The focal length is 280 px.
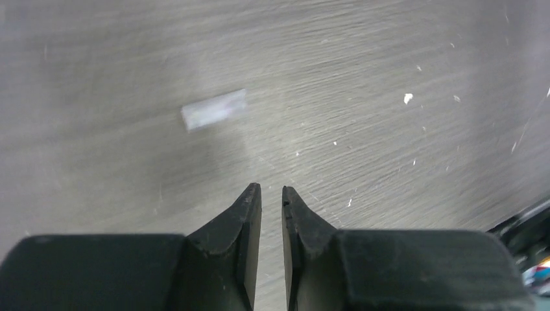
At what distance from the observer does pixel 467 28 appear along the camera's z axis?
0.844ft

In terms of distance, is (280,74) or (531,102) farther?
(531,102)

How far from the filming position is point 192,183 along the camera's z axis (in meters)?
0.190

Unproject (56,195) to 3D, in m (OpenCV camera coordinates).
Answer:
(-0.127, 0.023, 0.161)

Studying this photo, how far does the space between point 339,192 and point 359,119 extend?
6.4 centimetres

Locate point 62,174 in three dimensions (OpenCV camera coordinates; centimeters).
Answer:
(-12.3, 1.0, 16.0)

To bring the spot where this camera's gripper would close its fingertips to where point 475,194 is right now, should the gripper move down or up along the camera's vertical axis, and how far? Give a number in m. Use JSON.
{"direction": "down", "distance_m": 0.024}

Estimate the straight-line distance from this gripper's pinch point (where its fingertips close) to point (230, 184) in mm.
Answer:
59

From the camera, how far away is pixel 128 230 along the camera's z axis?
0.181m

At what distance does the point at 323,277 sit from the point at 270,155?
165 mm

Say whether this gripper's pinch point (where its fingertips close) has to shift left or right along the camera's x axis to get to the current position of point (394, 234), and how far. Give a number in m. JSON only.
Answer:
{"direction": "right", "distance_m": 0.017}

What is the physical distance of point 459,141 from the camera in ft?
0.938

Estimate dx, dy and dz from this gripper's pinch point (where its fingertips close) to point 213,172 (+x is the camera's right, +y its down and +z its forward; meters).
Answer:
(-0.040, -0.007, 0.044)

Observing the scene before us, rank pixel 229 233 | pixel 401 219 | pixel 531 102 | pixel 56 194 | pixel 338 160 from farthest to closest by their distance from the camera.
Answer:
pixel 531 102, pixel 401 219, pixel 338 160, pixel 56 194, pixel 229 233

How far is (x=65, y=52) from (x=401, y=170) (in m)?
0.266

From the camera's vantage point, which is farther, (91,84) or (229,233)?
(91,84)

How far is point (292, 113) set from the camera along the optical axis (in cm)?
20.7

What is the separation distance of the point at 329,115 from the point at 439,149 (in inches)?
5.38

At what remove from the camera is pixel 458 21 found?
25.1 centimetres

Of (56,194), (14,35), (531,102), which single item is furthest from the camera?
(531,102)

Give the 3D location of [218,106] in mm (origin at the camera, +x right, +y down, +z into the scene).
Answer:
(-37, -34, 186)

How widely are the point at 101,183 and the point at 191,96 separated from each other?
76 millimetres

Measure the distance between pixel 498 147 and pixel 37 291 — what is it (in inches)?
15.66

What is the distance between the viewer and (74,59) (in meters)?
0.151

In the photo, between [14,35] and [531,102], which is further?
[531,102]

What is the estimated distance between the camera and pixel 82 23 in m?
0.149

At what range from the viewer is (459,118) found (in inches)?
10.96
